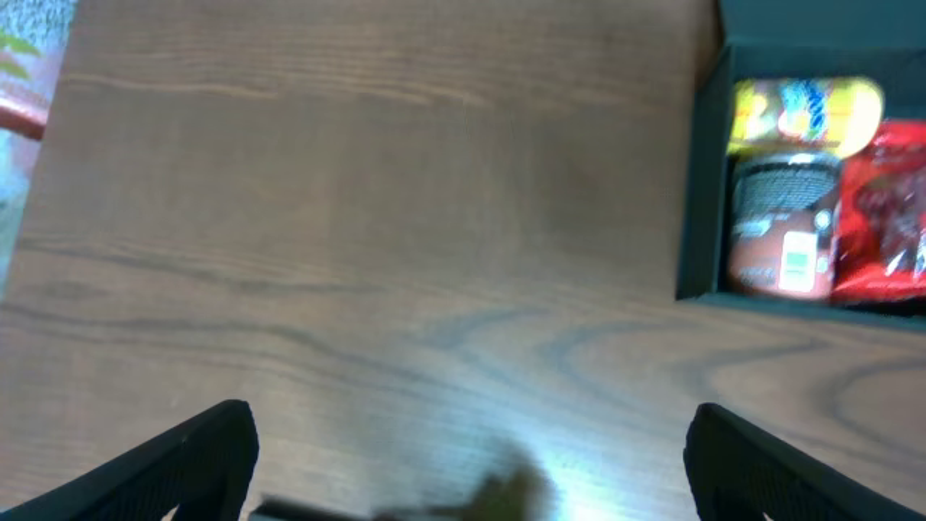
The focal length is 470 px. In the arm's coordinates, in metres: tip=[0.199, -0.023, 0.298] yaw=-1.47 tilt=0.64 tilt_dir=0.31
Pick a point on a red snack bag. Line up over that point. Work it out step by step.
Red snack bag: pixel (883, 193)
Where the gripper would land: (520, 360)
Gap right in the image ~ 0.257 m
Gap up in the image ~ 0.121 m
Image right, in the arm's axes = (cos(yaw), sin(yaw)) = (cos(-1.47), sin(-1.47)) = (0.101, -0.995)
Image up, in the arm's axes = (-sin(yaw), cos(yaw)) = (0.995, 0.101)
Move = gap right * image right + gap up * image up = 0.257 * (0.101, -0.995) + 0.121 * (0.995, 0.101) = (0.146, -0.243) m
Target = tip + move = (0.199, -0.023) + (0.146, -0.243) = (0.345, -0.266) m
Distance to move = sqrt(0.146**2 + (-0.243)**2) = 0.283 m
Lined up to begin with (within 0.02 m)? 0.283 >= 0.02, so no
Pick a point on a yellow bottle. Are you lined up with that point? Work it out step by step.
Yellow bottle: pixel (818, 115)
Where the gripper would land: (520, 360)
Gap right in the image ~ 0.213 m
Gap up in the image ~ 0.174 m
Image right, in the arm's axes = (cos(yaw), sin(yaw)) = (cos(-1.47), sin(-1.47)) = (0.101, -0.995)
Image up, in the arm's axes = (-sin(yaw), cos(yaw)) = (0.995, 0.101)
Move = gap right * image right + gap up * image up = 0.213 * (0.101, -0.995) + 0.174 * (0.995, 0.101) = (0.195, -0.194) m
Target = tip + move = (0.199, -0.023) + (0.195, -0.194) = (0.394, -0.217) m
Distance to move = sqrt(0.195**2 + (-0.194)**2) = 0.275 m
Lined up (within 0.02 m)? 0.275 >= 0.02, so no
